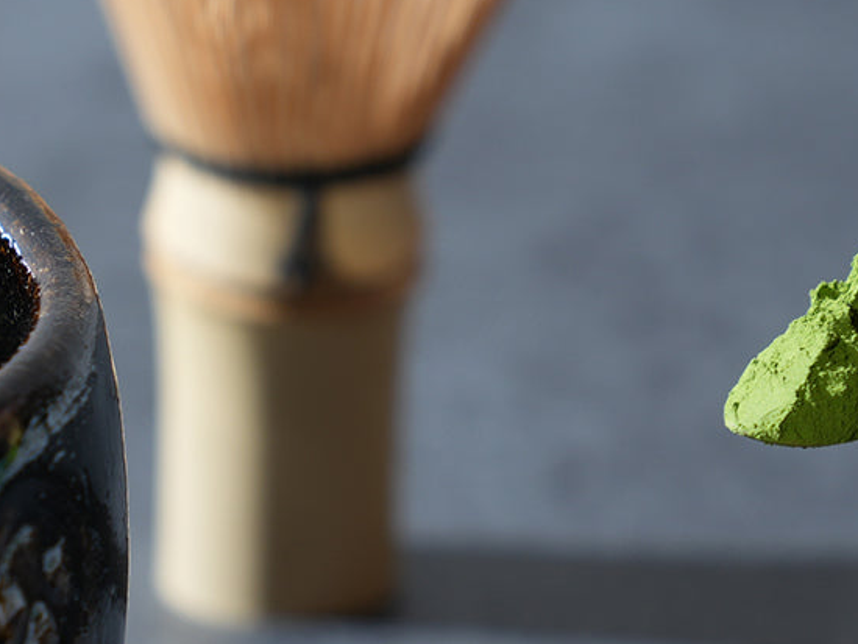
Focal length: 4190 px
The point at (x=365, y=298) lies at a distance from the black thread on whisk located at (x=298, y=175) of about 1.4 centimeters.
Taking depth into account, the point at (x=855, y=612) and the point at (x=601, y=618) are 2.4 centimeters apart.
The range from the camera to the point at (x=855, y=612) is 39.0 centimeters.
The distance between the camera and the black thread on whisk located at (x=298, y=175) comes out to 37.7 centimeters.
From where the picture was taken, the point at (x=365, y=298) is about 38.1 centimeters away.
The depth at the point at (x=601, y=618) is 38.9 centimeters.
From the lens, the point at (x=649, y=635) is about 38.6 centimeters away.
